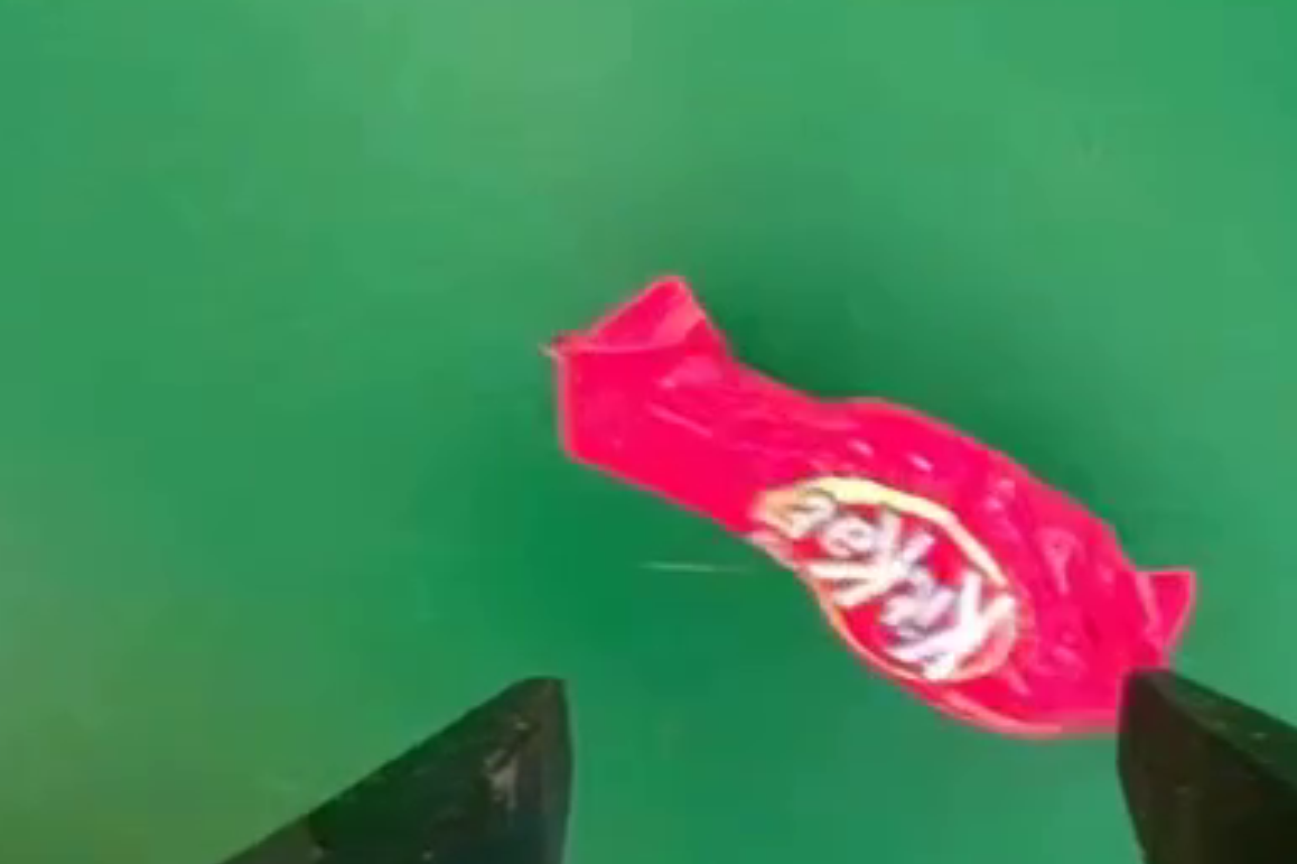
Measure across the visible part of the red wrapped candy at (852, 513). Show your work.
Physical size ≈ 2.5 cm
Endpoints: (807, 584), (917, 415)
Size in the image = √((917 - 807)² + (584 - 415)²) = 202 px
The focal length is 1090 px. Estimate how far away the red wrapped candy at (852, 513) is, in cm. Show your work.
Depth = focal length · physical size / size in the image = 1090 · 2.5 / 202 = 13.5 cm
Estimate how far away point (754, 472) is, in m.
0.13
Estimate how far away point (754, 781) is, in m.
0.16
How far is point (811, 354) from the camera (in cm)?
14.6
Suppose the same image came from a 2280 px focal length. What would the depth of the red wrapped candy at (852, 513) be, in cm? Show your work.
Depth = focal length · physical size / size in the image = 2280 · 2.5 / 202 = 28.2 cm
